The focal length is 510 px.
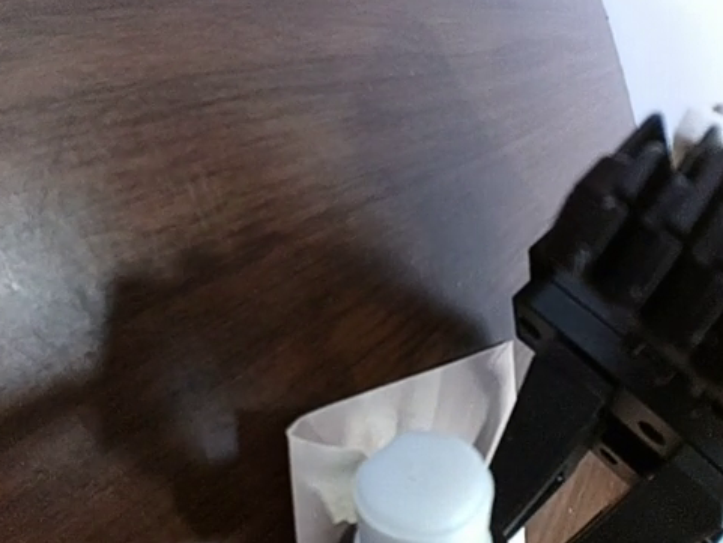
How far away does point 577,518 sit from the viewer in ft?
0.733

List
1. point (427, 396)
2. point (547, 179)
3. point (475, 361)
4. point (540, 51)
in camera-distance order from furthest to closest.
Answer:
point (540, 51) → point (547, 179) → point (475, 361) → point (427, 396)

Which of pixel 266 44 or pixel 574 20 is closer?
pixel 266 44

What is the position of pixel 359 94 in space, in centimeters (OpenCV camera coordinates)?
(-0.1, -4.5, 12.4)

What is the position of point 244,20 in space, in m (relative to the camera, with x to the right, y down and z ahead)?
(-0.026, -0.053, 0.097)

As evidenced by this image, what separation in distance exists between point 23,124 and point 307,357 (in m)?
0.069

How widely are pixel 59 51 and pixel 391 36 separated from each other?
97 mm

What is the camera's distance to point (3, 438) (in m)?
0.057

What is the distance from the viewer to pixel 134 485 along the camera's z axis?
7.1 centimetres

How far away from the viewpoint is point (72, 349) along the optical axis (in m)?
0.067

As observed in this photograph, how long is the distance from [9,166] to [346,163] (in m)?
0.075

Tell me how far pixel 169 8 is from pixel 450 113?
10.1 cm

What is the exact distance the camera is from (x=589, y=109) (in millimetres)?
316

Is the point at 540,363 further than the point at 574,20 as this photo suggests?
No

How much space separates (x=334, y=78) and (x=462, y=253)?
68 mm

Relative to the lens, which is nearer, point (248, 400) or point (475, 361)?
point (248, 400)

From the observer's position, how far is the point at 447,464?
0.059m

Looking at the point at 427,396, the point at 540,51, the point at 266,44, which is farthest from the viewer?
the point at 540,51

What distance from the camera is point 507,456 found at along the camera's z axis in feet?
0.337

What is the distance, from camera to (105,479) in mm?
67

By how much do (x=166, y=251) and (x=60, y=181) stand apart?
0.85 inches

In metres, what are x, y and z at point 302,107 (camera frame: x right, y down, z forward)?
(-0.013, -0.036, 0.109)

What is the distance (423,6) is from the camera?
0.154m
